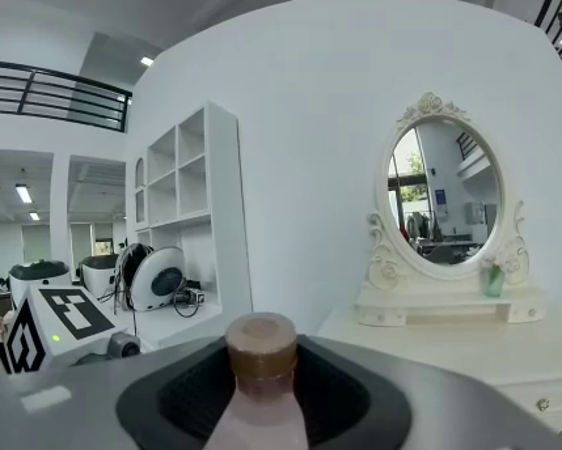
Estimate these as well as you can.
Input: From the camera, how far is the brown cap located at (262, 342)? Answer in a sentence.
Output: Seen from the camera, the brown cap located at (262, 342) lies at a depth of 84 millimeters.
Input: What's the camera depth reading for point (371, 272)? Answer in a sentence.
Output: Along the camera's viewing axis, point (371, 272) is 747 millimeters out.
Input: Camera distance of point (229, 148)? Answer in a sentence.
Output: Point (229, 148) is at a depth of 1087 millimeters.
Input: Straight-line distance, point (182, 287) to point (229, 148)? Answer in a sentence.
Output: As the crow flies, point (182, 287) to point (229, 148) is 828 millimeters.
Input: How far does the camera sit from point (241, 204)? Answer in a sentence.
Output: Seen from the camera, point (241, 204) lies at a depth of 1136 millimeters.
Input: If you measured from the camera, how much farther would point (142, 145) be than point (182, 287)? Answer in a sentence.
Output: From the viewpoint, point (142, 145) is farther than point (182, 287) by approximately 1033 millimeters.
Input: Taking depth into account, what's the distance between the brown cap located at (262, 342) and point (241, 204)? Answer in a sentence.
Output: The segment joining the brown cap located at (262, 342) and point (241, 204) has a length of 1089 millimeters.
